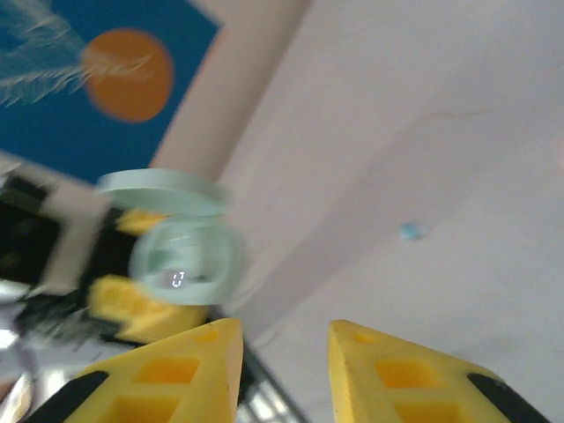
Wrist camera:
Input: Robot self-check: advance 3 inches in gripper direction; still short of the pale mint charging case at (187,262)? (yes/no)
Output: no
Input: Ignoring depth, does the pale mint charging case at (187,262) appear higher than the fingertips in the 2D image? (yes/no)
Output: yes
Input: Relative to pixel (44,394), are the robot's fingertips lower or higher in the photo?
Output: higher
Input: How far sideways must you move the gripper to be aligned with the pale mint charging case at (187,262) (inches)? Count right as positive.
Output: -1.6
